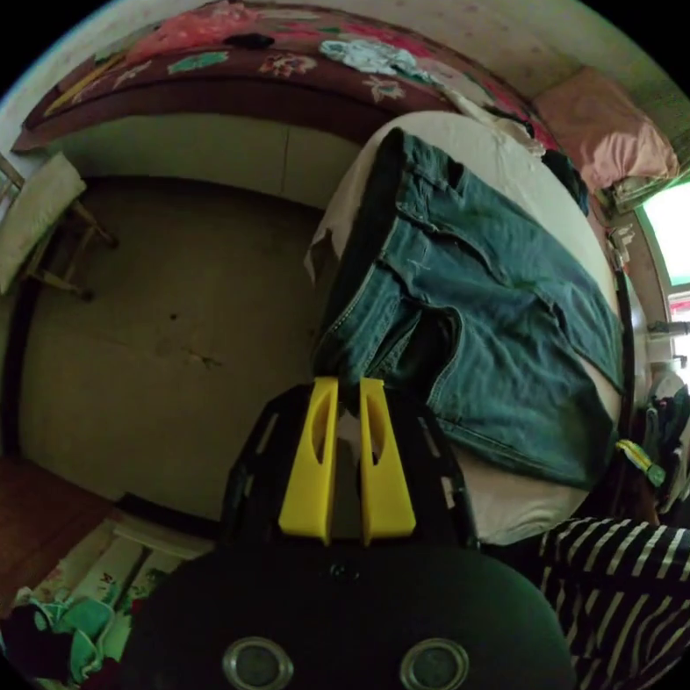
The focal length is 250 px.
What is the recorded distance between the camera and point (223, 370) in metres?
1.104

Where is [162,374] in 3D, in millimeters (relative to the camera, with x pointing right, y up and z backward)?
(-903, -113, -1022)

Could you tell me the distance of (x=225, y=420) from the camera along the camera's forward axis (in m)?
1.060

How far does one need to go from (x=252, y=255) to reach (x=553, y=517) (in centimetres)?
160.2

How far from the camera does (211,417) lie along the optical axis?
1048 millimetres

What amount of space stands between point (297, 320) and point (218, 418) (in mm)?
617

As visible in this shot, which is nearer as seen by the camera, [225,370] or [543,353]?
[543,353]

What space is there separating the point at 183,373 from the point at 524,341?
1306 mm

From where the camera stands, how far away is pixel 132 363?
0.982 m

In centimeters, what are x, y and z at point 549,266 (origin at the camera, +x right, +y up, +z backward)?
(48.2, 20.8, -45.9)

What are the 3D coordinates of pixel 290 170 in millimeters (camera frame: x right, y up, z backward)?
(-227, 740, -898)

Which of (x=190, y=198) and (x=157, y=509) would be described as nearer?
(x=157, y=509)

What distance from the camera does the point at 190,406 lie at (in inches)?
40.67

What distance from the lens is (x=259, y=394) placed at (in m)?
1.123

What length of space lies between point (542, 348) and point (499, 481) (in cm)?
26.6

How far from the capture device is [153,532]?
2.045ft

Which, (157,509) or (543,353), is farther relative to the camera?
(157,509)

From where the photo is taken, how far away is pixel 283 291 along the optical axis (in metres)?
1.242

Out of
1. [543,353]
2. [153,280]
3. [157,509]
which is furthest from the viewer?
[153,280]

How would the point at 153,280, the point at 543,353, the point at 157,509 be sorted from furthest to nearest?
1. the point at 153,280
2. the point at 157,509
3. the point at 543,353

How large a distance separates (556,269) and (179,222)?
1663 mm

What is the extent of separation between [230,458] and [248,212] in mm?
1305

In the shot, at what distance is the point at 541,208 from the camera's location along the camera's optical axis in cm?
54.3
